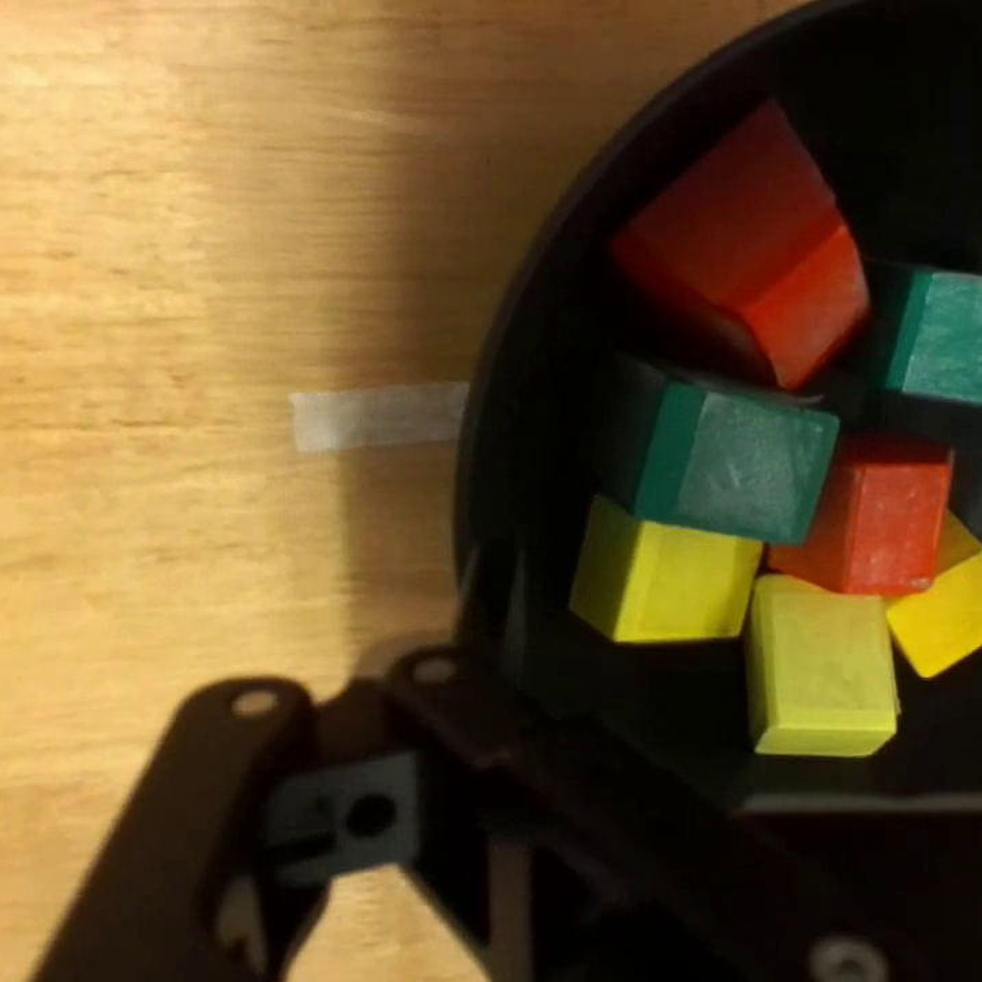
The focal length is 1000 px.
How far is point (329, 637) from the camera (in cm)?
23.1
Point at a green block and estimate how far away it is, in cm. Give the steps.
Location: (707, 448)
Edge pixels: (596, 429), (822, 481)
Size in the image = √((822 - 596)² + (481 - 429)²) = 232 px
Real size ≈ 4.5 cm
Depth = focal length × real size / size in the image = 1000 × 4.5 / 232 = 19.4 cm
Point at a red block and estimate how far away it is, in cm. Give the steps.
Location: (865, 554)
Edge pixels: (848, 592), (873, 436)
Size in the image = √((873 - 848)² + (592 - 436)²) = 158 px
Real size ≈ 3.3 cm
Depth = focal length × real size / size in the image = 1000 × 3.3 / 158 = 20.9 cm
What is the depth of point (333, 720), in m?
0.12
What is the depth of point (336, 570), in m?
0.23
